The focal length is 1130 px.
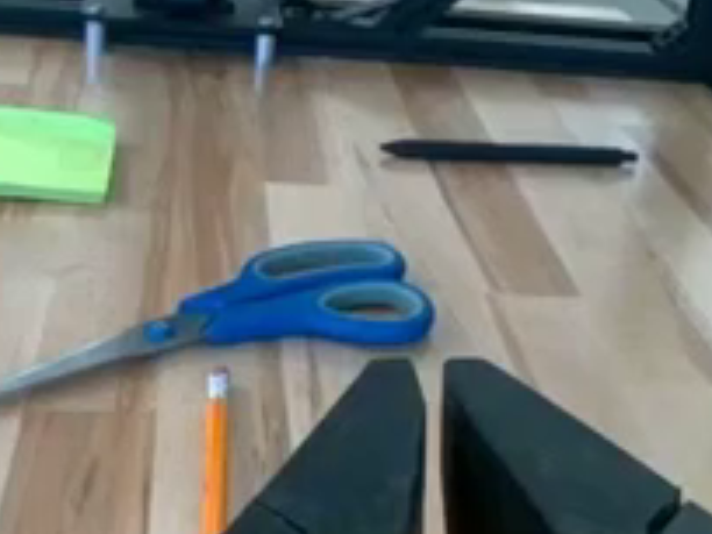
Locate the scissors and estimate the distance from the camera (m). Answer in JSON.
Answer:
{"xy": [239, 319], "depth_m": 0.429}

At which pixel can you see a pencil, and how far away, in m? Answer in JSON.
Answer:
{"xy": [218, 448], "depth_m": 0.366}

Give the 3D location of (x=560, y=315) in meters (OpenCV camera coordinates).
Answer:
(0.085, 0.020, 0.474)

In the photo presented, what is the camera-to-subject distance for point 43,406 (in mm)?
378

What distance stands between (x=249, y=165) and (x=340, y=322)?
0.554 ft

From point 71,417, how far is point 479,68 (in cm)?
46.0

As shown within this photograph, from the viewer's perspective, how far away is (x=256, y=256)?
465mm

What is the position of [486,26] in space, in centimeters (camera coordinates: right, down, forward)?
(9.2, -16.9, 78.9)

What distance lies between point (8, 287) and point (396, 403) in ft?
1.240

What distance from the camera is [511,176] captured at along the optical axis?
1.966 ft

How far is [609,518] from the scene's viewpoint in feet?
0.240

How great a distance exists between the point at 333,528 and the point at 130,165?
506 mm

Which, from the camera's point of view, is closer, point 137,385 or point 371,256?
point 137,385

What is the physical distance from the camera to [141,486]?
350mm

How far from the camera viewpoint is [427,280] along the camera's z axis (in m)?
0.486

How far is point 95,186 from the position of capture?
0.518 metres

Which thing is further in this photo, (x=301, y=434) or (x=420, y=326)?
(x=420, y=326)

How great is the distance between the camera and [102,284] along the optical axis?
45.6 cm
